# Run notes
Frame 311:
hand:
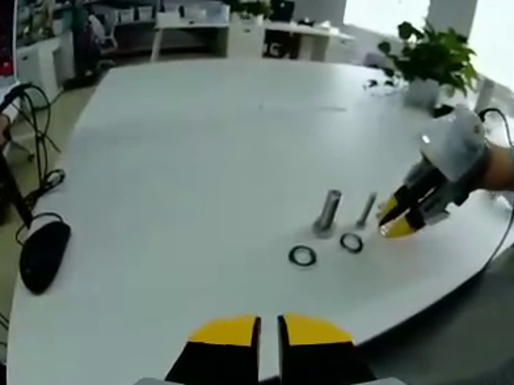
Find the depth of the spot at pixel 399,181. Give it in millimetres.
501
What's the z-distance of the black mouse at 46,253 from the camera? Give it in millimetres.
278
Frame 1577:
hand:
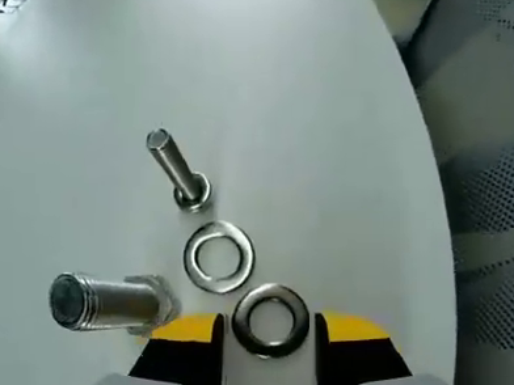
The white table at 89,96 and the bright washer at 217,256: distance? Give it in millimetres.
172
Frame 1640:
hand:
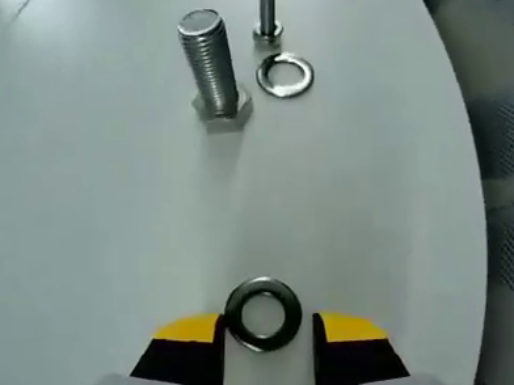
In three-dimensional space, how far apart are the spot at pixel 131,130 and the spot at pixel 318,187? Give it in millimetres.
119
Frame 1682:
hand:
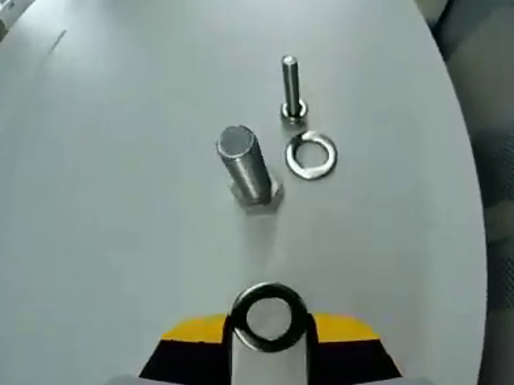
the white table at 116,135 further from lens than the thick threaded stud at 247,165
yes
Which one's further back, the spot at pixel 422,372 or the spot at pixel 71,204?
spot at pixel 71,204
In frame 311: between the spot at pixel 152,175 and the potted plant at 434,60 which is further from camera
potted plant at 434,60
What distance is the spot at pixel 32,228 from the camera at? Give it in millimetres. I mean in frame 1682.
220
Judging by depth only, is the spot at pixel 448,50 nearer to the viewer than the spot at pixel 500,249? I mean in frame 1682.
no
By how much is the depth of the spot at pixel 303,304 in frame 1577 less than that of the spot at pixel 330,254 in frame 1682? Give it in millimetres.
46
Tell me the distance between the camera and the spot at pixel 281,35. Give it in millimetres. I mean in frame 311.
3076
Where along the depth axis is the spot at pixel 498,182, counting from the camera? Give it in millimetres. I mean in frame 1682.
166
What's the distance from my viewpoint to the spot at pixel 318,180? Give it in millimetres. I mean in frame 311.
477
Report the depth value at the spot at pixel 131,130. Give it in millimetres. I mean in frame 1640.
161
